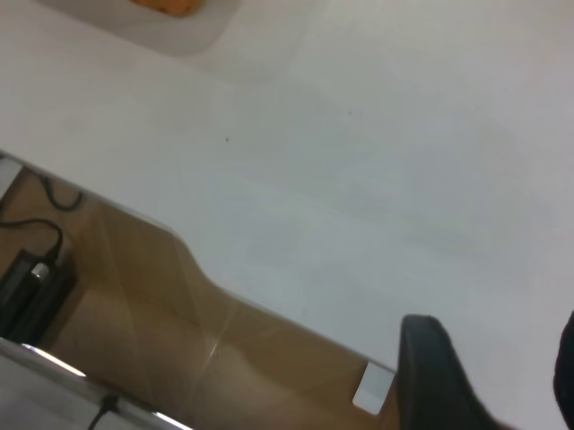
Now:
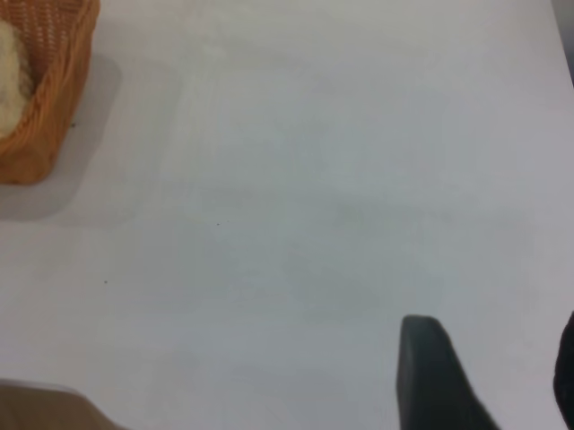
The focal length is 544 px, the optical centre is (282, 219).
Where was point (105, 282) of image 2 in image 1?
[225, 140]
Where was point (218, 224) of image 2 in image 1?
[351, 112]
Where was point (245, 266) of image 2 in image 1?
[366, 165]
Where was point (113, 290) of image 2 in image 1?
[231, 150]
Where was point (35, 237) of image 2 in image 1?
[169, 75]
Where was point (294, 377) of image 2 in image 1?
[383, 291]
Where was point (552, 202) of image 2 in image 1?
out of view
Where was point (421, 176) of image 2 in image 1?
out of view
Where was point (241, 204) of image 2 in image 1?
[381, 98]
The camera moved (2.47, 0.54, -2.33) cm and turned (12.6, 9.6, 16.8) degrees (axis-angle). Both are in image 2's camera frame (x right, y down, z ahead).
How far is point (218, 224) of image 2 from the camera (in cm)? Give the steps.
In image 1: (351, 112)
Lens distortion: small
Corrected for the turn = (351, 112) rotated by (-12.6, -9.6, -16.8) degrees = (244, 230)
Shift in x = 244 − 218 = 26 px
Pixels from centre = 244 − 282 = -38 px
Depth = (focal length × move right − pixels from centre × move ahead) / shift = (544 × 2.47 − (-38) × (-2.33)) / 26 = (1343.68 − 88.54) / 26 = 1255.14 / 26 = 48.3 cm
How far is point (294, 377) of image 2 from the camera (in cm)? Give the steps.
In image 1: (383, 291)
Lens distortion: small
Corrected for the turn = (383, 291) rotated by (-12.6, -9.6, -16.8) degrees = (329, 393)
Shift in x = 329 − 294 = 35 px
Pixels from centre = 329 − 282 = 47 px
Depth = (focal length × move right − pixels from centre × move ahead) / shift = (544 × 2.47 − 47 × (-2.33)) / 35 = (1343.68 − (-109.51)) / 35 = 1453.19 / 35 = 41.5 cm
